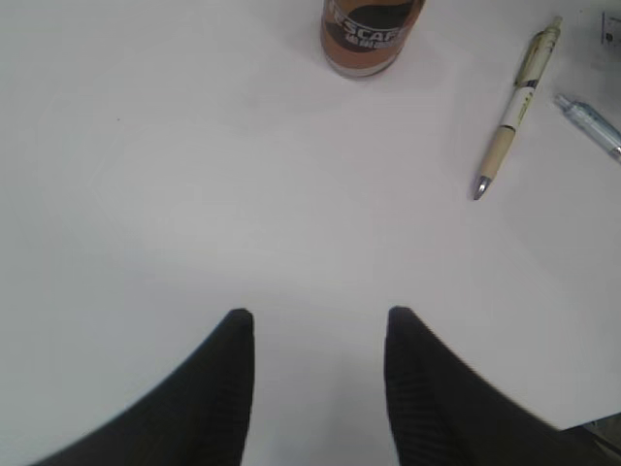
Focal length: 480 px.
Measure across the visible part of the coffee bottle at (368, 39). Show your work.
Physical size ≈ 5.8 cm
Edge pixels: (320, 39), (406, 39)
Apparent size = 406 - 320 = 86 px
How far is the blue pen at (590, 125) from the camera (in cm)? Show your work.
Physical size ≈ 1.6 cm
Edge pixels: (585, 133), (600, 115)
Apparent size = sqrt((600 - 585)^2 + (133 - 115)^2) = 23 px
Depth = focal length * physical size / apparent size = 480 * 1.6 / 23 = 33.4 cm
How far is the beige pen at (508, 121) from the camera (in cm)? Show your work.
Physical size ≈ 14.1 cm
Edge pixels: (475, 199), (552, 22)
Apparent size = sqrt((552 - 475)^2 + (199 - 22)^2) = 193 px
Depth = focal length * physical size / apparent size = 480 * 14.1 / 193 = 35.1 cm
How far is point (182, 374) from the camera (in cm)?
8.7
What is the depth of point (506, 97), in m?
0.34
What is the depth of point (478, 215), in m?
0.33
